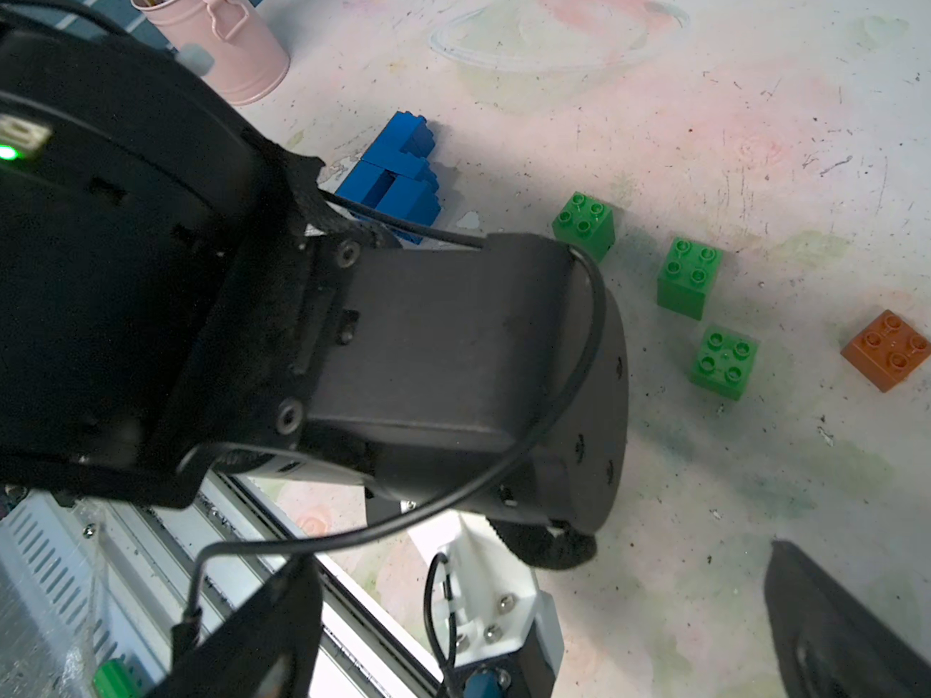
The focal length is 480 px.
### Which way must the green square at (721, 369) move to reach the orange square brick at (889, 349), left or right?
right

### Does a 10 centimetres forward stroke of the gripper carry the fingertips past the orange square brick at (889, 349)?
no

